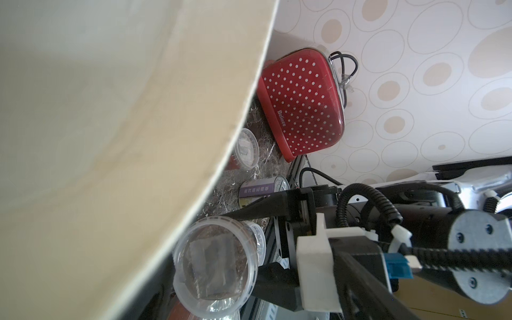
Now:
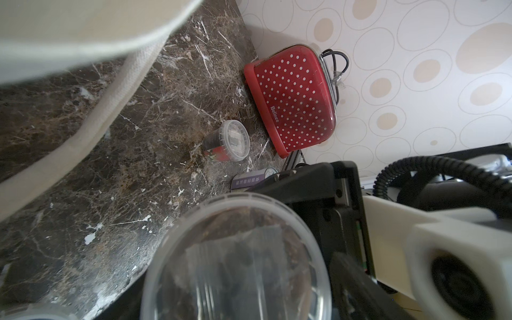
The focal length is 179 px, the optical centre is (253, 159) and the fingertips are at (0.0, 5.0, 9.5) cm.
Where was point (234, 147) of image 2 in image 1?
[244, 157]
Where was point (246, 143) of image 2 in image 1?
[255, 151]
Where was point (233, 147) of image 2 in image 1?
[243, 157]
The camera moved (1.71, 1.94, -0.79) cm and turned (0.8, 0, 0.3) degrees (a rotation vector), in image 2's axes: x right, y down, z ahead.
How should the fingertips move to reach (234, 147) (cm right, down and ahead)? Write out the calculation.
Match in image 1: (244, 157)
Lens distortion: small, but non-square pixels can throw off triangulation
Estimated depth: about 31.1 cm
Right of the camera: about -3.3 cm
Down from the camera: about -1.9 cm
From the fingertips = (right, down, depth) - fingertips = (-3.3, -1.9, 31.1) - (0.0, 5.0, 9.5) = (-3.3, -6.9, 21.6) cm
Is that point where the fingertips would close? no
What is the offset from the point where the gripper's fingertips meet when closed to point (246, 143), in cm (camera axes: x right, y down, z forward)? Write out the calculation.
Match in image 1: (255, 151)
Lens distortion: small, but non-square pixels can throw off triangulation
Estimated depth: about 33.7 cm
Right of the camera = (x - centre x) * depth / focal length = (246 - 253) * 33.7 / 179 = -1.3 cm
Down from the camera = (y - centre y) * depth / focal length = (143 - 159) * 33.7 / 179 = -3.0 cm
From the fingertips = (right, down, depth) - fingertips = (-1.3, -3.0, 33.7) - (0.0, 5.0, 9.5) = (-1.3, -8.0, 24.2) cm
Is that point where the fingertips would close? no
